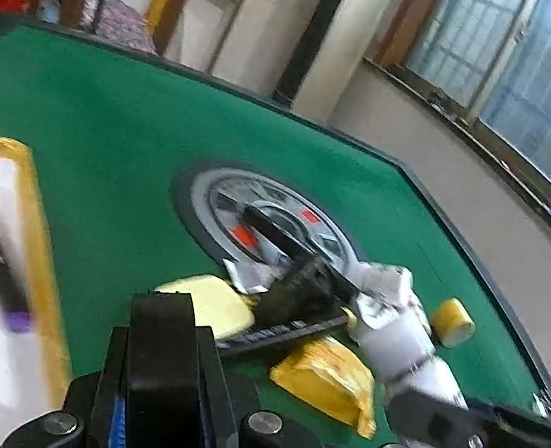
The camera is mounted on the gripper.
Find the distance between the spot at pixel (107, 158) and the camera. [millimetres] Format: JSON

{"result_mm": 393}

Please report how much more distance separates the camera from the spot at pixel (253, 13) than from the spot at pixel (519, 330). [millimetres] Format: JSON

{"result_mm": 1628}

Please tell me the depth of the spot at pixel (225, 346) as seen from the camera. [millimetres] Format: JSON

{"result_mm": 244}

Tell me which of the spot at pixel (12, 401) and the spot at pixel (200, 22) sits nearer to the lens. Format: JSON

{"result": "spot at pixel (12, 401)"}

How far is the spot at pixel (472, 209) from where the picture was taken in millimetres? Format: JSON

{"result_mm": 1549}

